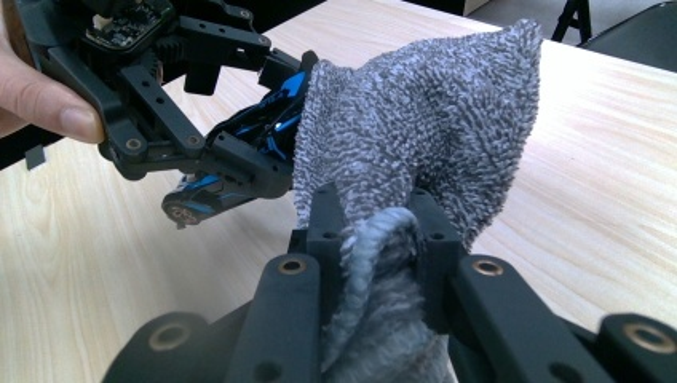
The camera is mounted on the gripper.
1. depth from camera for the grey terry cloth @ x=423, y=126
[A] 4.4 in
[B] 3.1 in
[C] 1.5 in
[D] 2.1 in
A
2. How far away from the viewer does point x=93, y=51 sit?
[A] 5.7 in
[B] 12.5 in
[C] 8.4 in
A
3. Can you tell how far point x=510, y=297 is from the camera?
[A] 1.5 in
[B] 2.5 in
B
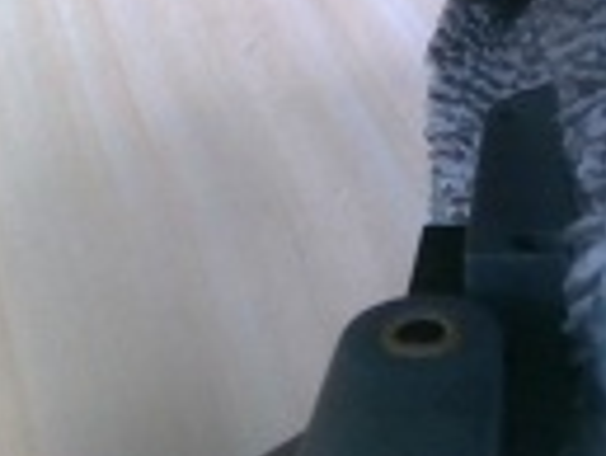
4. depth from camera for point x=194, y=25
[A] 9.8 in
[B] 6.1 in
A
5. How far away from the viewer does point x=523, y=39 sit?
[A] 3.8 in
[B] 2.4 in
A
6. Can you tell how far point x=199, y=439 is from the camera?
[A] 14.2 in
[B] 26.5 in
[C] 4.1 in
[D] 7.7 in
D
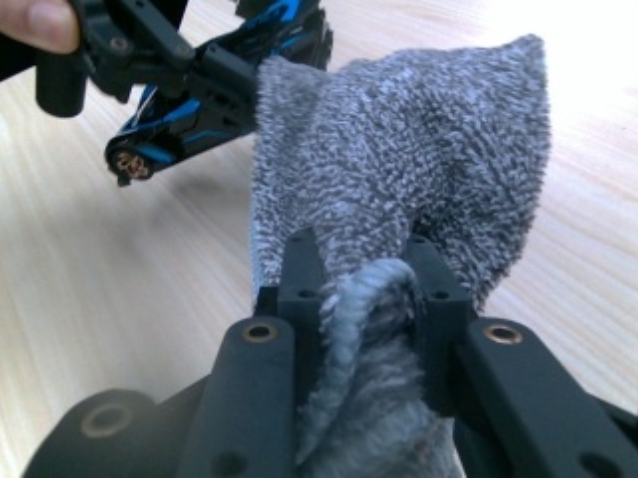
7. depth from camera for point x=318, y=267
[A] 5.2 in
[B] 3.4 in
B
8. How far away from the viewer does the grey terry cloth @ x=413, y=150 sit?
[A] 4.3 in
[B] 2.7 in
A
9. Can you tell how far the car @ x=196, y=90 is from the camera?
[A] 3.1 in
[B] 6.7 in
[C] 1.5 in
B
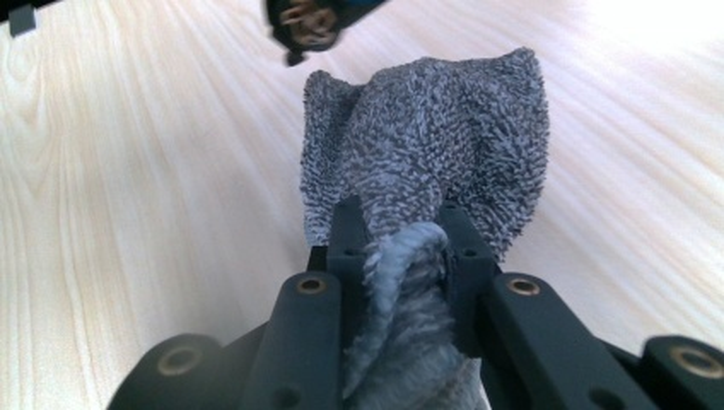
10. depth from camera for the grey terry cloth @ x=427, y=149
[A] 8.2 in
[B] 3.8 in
B
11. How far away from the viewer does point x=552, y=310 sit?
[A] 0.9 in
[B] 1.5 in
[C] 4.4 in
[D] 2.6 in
D
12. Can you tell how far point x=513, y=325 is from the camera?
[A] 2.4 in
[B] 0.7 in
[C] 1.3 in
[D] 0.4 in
A
